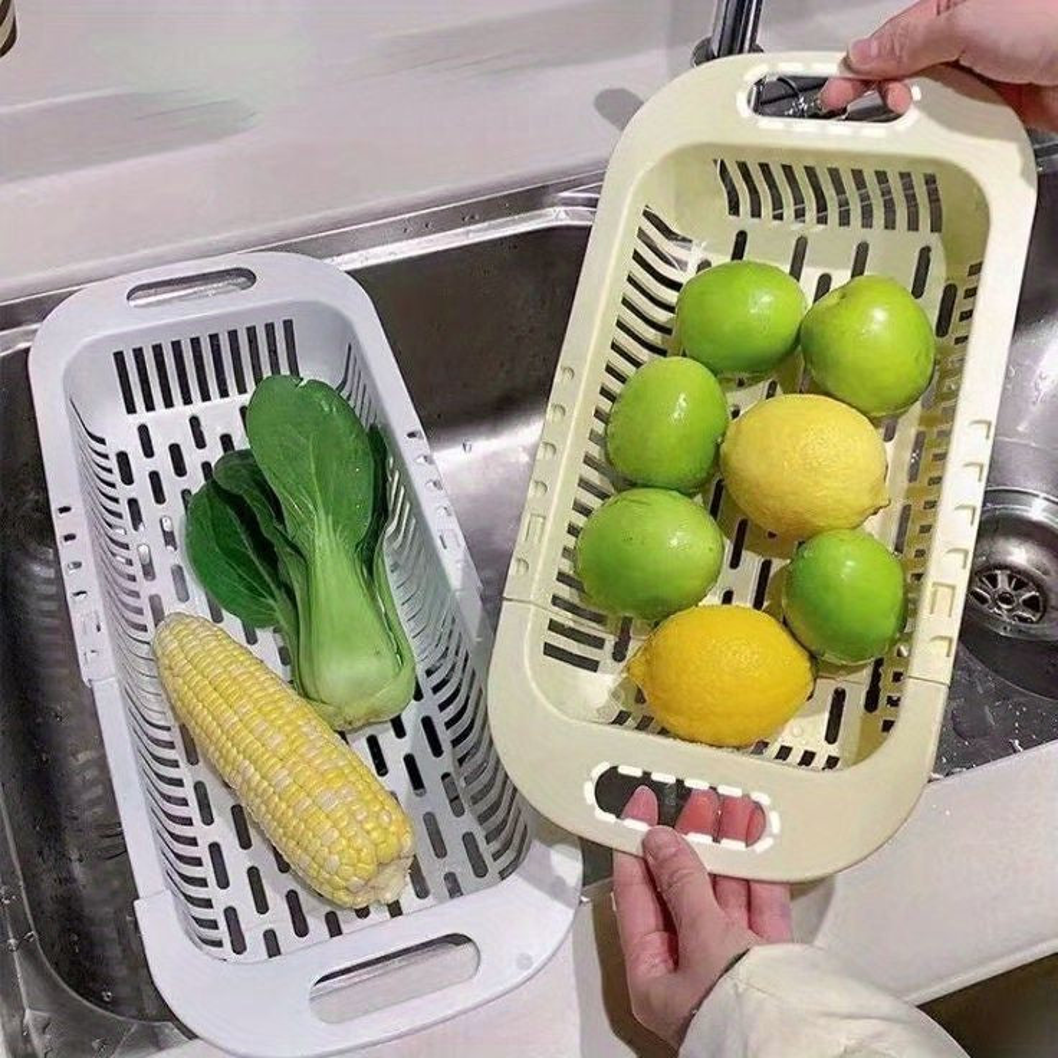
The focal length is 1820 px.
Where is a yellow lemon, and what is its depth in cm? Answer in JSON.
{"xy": [722, 674], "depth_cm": 75.8}
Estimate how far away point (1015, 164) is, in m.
0.806
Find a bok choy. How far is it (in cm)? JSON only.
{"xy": [308, 548], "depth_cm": 92.4}
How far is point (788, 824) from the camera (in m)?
0.725
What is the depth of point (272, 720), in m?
0.838
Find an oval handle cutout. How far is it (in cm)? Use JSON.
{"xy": [394, 978], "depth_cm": 77.6}
